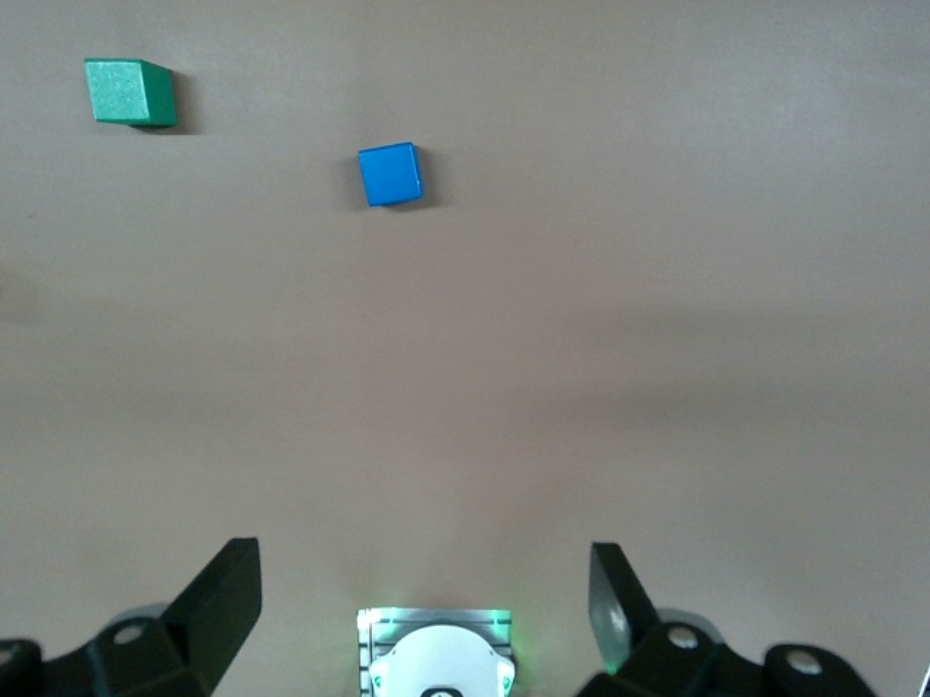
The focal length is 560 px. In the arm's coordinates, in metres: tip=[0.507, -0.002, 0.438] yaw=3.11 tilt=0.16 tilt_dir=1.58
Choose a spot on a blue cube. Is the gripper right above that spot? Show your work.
Blue cube: pixel (393, 180)
Spot straight below the gripper: (450, 291)
Error right in the picture ≈ -0.051 m
Error up in the picture ≈ 0.110 m
Picture right, in the arm's axes = (cos(yaw), sin(yaw)) = (cos(3.11), sin(3.11)) = (-1.000, 0.032)
Picture up, in the arm's axes = (-sin(yaw), cos(yaw)) = (-0.032, -1.000)
Move = error right * picture right + error up * picture up = -0.051 * (-1.000, 0.032) + 0.110 * (-0.032, -1.000) = (0.047, -0.112) m
Target = tip + move = (0.507, -0.002) + (0.047, -0.112) = (0.554, -0.114) m
Distance to move = sqrt(0.047^2 + (-0.112)^2) = 0.121 m
Lined up (within 0.02 m)? 0.121 >= 0.02, so no
